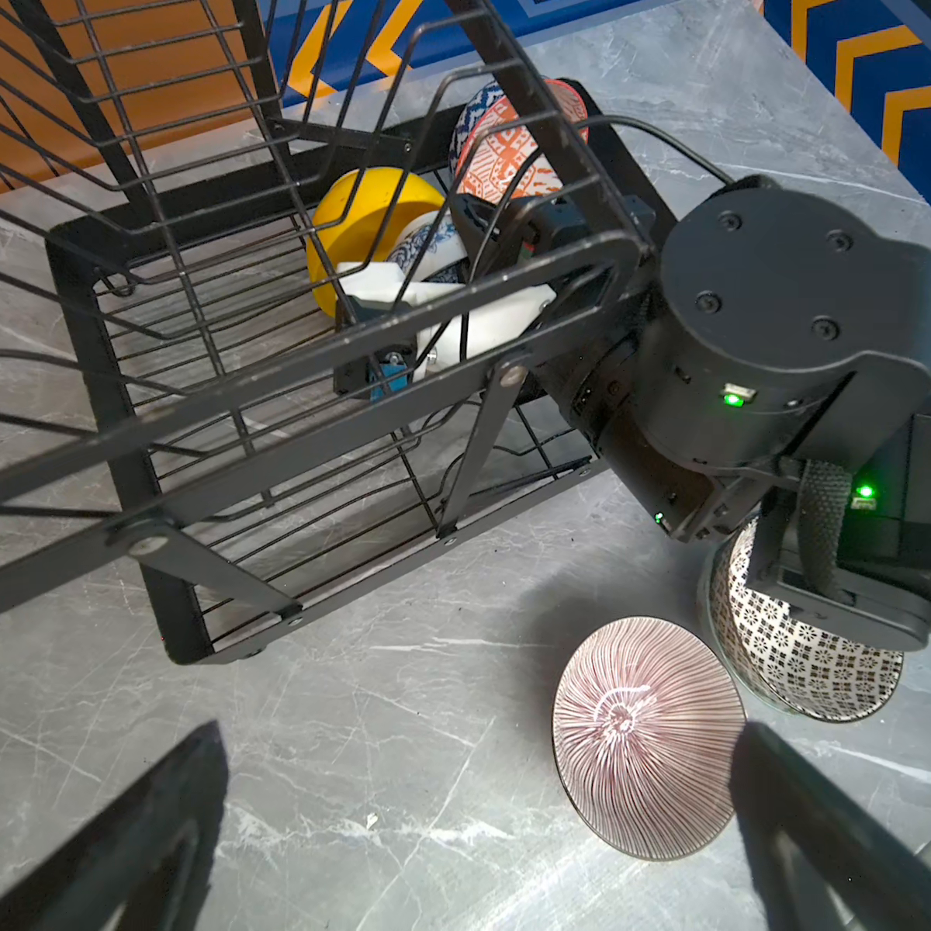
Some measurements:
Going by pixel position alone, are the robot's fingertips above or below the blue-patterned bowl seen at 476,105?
In the photo, the robot's fingertips are below the blue-patterned bowl seen at 476,105.
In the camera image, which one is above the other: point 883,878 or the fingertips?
In the camera image, the fingertips are above point 883,878.
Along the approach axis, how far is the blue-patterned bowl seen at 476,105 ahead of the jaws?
Still 0.400 m.
